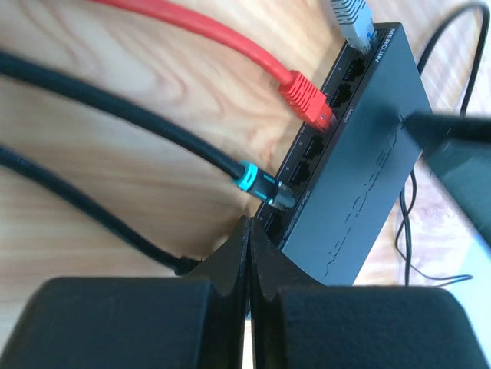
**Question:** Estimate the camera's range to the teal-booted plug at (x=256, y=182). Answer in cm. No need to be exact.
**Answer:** I'd say 12cm.

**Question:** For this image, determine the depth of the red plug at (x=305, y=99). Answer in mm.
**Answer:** Maybe 128mm.

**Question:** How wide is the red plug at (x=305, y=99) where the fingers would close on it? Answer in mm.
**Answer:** That'd be about 13mm.

